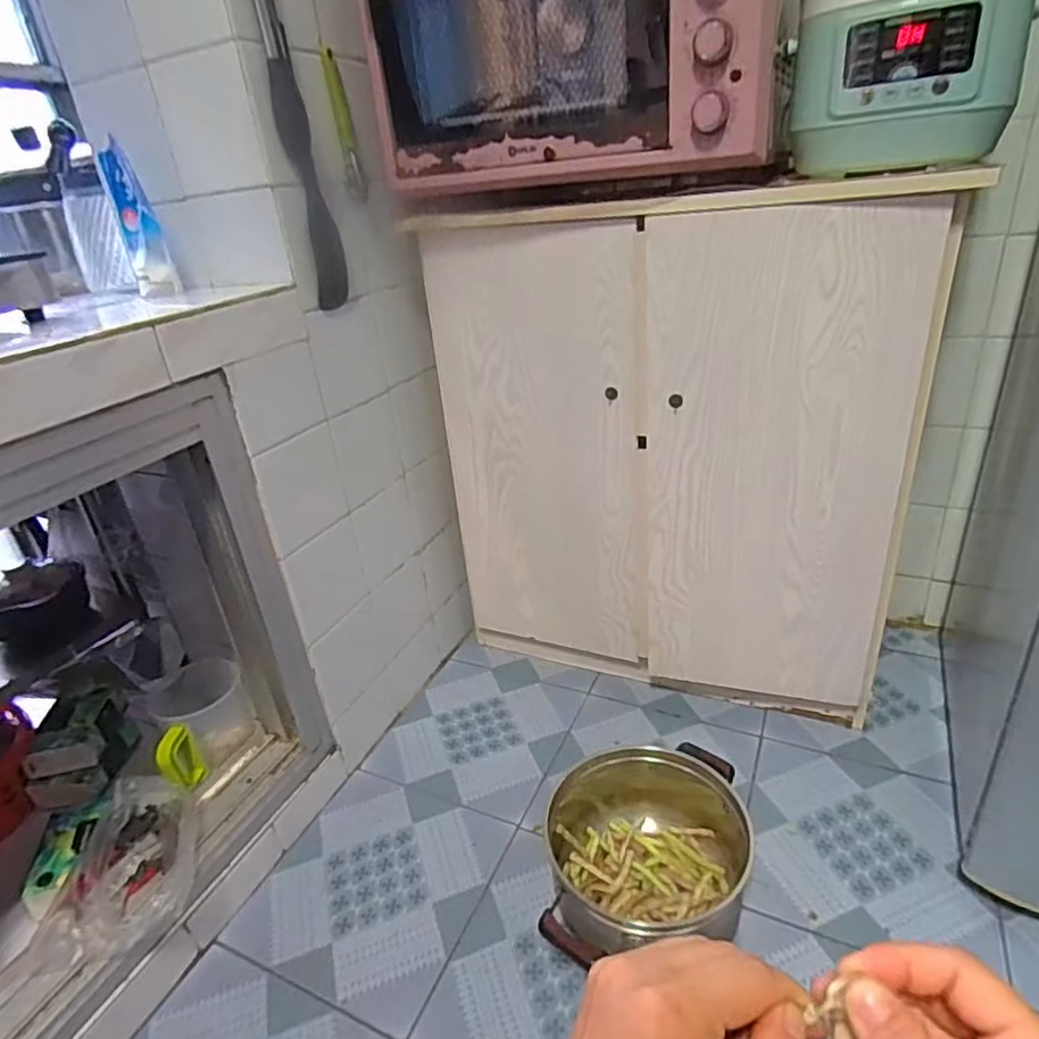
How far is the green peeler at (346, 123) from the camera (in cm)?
89.4
